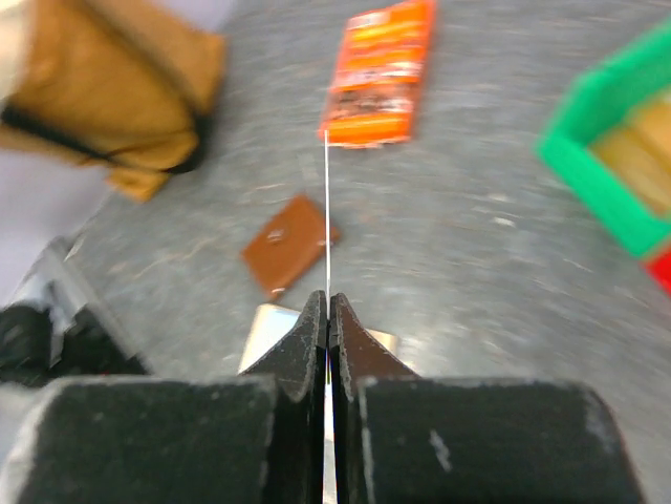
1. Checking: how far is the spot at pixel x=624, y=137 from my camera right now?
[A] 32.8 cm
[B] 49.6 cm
[A]
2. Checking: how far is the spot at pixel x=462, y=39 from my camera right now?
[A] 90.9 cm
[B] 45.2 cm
[B]
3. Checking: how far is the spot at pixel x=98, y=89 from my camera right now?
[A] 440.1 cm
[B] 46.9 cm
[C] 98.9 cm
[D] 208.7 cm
[B]
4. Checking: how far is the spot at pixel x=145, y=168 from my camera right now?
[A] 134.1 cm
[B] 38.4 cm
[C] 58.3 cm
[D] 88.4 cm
[C]
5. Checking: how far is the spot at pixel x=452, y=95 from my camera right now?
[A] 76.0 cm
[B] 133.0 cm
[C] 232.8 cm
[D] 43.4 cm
[D]
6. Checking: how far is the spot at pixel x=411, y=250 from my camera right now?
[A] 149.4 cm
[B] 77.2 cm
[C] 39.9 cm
[C]
